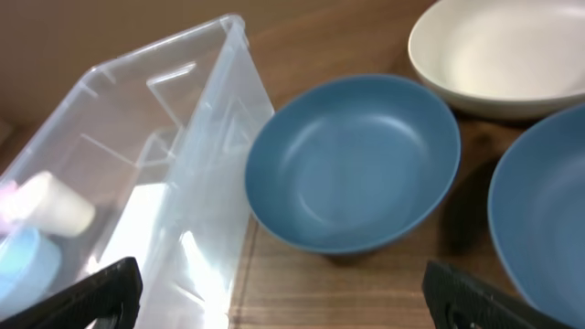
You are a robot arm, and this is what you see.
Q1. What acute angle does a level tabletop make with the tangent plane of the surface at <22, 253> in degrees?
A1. 19°

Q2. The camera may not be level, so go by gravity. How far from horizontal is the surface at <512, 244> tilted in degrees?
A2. 60°

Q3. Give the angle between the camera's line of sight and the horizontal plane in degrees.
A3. 47°

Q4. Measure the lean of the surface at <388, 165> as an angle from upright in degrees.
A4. 89°

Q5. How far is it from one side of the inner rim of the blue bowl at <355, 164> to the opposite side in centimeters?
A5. 19 centimetres

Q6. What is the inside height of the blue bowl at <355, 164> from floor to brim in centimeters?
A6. 5 centimetres

